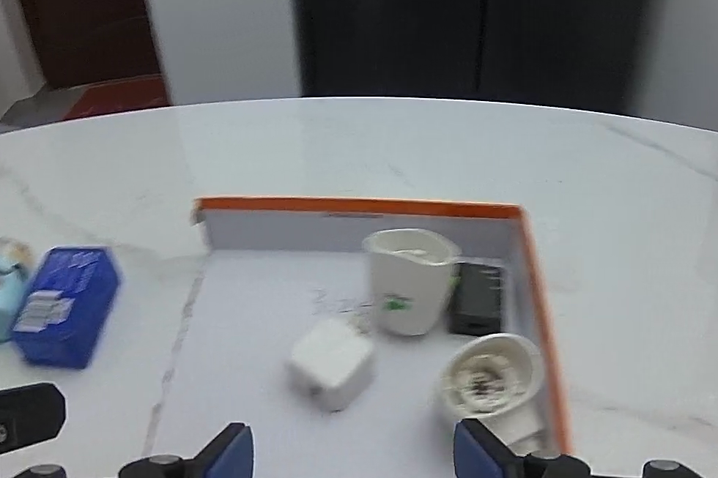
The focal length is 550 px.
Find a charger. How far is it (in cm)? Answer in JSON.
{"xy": [330, 364], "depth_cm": 30.3}
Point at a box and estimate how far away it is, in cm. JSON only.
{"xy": [476, 296], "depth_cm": 34.2}
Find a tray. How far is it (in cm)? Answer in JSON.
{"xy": [542, 301], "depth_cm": 30.3}
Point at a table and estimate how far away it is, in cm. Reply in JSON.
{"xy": [677, 227], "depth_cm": 41.6}
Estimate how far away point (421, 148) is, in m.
0.493
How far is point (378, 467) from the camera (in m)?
0.290
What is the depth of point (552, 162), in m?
0.476
